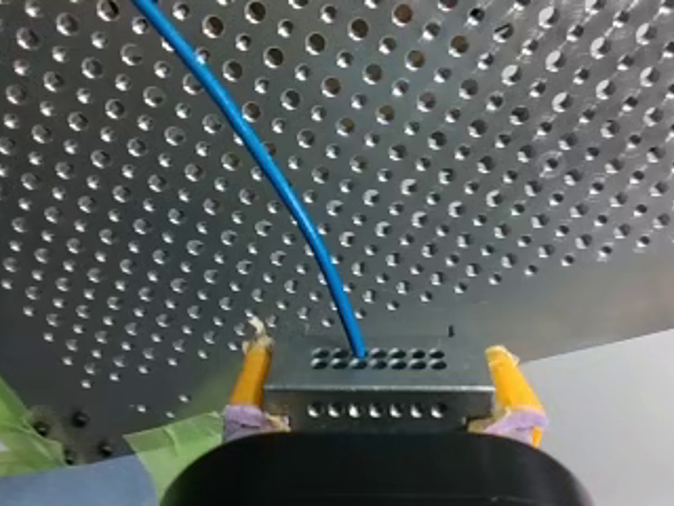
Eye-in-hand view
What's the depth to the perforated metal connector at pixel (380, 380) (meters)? Roughly 0.110 metres from the viewpoint.
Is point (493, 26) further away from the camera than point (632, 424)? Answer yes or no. no
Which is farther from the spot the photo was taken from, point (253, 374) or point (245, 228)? I think point (245, 228).
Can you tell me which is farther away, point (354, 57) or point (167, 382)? Point (167, 382) is more distant.
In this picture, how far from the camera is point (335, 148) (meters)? Around 0.316 metres.
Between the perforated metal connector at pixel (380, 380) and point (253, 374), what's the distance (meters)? 0.025 metres or so.
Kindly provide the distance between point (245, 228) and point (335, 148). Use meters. It's about 0.066 metres.
